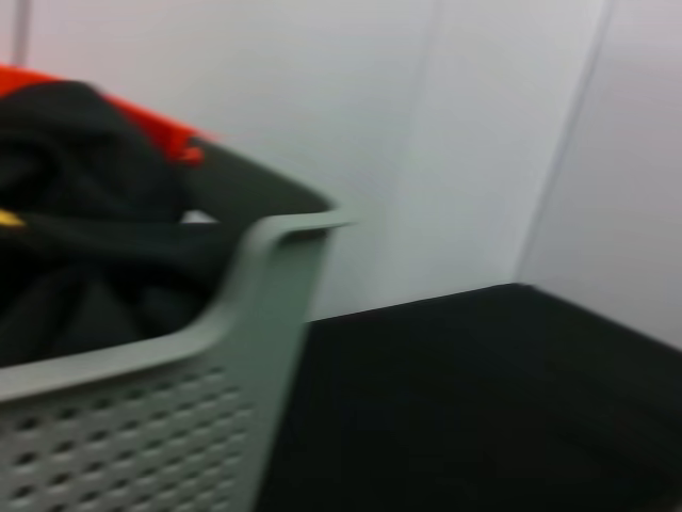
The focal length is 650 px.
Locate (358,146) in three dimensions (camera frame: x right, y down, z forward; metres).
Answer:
(0.023, -0.103, 0.596)

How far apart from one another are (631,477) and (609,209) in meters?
0.48

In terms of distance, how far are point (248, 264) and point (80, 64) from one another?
0.819ft

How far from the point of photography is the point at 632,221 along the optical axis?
2.912 ft

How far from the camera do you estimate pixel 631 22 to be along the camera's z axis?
2.813 feet

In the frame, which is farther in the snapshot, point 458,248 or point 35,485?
point 458,248

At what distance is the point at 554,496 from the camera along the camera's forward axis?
18.02 inches

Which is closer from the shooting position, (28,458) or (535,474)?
(28,458)

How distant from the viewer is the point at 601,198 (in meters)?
0.90

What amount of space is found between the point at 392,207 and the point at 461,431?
25.6cm

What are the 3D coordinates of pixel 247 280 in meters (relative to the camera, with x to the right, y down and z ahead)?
(-0.026, 0.006, 0.196)

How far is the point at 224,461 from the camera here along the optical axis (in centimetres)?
24.1

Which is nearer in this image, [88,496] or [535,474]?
[88,496]

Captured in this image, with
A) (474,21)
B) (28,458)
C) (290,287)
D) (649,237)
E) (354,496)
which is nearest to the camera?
(28,458)

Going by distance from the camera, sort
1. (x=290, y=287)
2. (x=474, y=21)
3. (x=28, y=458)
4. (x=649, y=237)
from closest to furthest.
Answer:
1. (x=28, y=458)
2. (x=290, y=287)
3. (x=474, y=21)
4. (x=649, y=237)

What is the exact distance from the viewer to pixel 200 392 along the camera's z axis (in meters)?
0.21

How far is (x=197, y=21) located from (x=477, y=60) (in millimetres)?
357

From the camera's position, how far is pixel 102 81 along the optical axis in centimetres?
39.4

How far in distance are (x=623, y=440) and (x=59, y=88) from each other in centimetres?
52.0

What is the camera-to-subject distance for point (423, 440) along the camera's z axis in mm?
477

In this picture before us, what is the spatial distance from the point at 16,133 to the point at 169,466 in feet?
0.49

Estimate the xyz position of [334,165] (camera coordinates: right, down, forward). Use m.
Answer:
(0.000, -0.083, 0.581)

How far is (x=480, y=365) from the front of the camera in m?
0.64
